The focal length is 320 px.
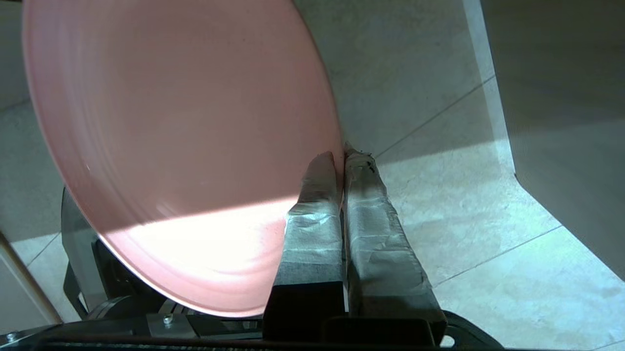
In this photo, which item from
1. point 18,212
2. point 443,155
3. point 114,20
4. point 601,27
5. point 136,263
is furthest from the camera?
point 18,212

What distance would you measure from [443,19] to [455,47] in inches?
1.98

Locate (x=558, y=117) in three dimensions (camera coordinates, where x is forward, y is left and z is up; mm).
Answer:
(351, -276, 67)

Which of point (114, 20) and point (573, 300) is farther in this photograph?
point (573, 300)

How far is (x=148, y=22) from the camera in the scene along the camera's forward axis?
0.511 ft

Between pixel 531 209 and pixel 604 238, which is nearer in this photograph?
pixel 604 238

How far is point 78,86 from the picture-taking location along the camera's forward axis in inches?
6.99

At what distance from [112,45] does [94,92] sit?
0.031 metres

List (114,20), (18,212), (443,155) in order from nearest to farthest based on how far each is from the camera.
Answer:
(114,20)
(443,155)
(18,212)

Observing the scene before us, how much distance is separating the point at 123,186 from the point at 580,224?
488mm

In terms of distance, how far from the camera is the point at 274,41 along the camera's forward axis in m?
0.132

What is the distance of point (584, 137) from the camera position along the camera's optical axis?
31.5 centimetres

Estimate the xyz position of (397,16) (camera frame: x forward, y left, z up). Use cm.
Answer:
(54.0, -14.5, 27.6)

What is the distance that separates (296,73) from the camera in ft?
0.439

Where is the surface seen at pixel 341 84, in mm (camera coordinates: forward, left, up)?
(593, -52, 175)

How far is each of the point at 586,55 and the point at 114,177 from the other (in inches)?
15.28

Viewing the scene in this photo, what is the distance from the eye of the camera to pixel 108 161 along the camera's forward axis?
7.74 inches

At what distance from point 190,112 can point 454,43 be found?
51.8cm

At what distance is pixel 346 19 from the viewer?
555mm

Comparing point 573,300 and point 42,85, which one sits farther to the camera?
point 573,300

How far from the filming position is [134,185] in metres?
0.201

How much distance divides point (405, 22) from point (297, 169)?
1.621 ft

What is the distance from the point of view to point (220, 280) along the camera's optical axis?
0.646 ft
